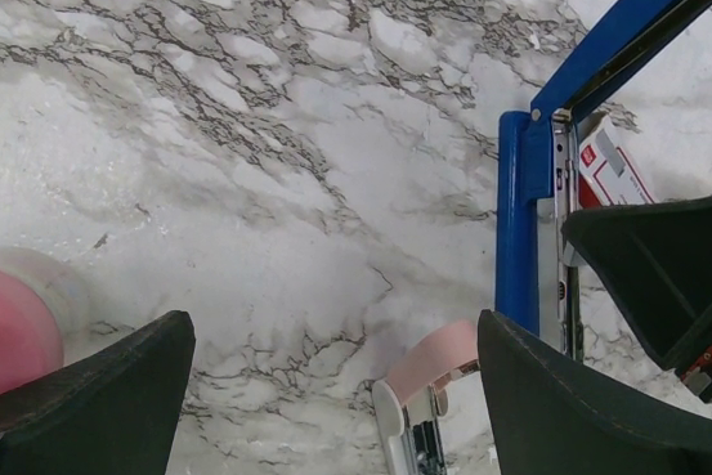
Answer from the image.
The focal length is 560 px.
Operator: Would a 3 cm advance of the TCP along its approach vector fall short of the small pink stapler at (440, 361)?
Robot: no
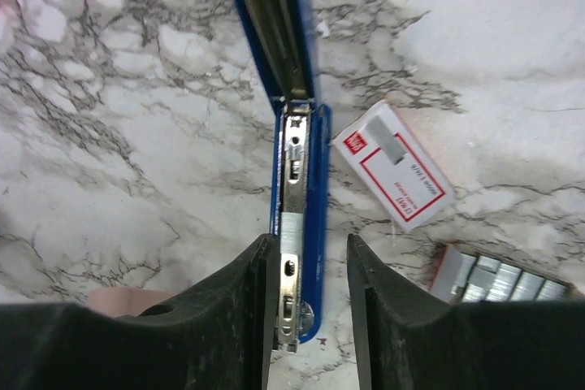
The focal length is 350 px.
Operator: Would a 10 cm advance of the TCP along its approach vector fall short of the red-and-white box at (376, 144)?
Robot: no
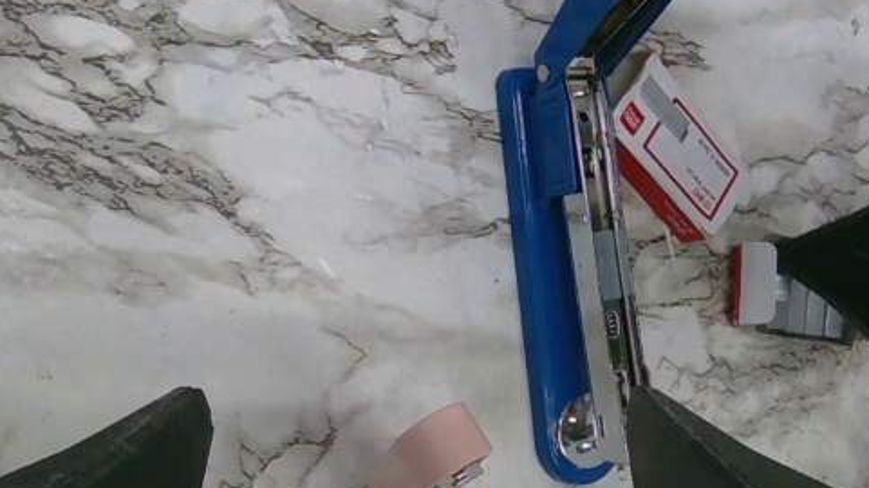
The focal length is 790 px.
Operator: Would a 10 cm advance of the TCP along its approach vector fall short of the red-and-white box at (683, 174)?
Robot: yes
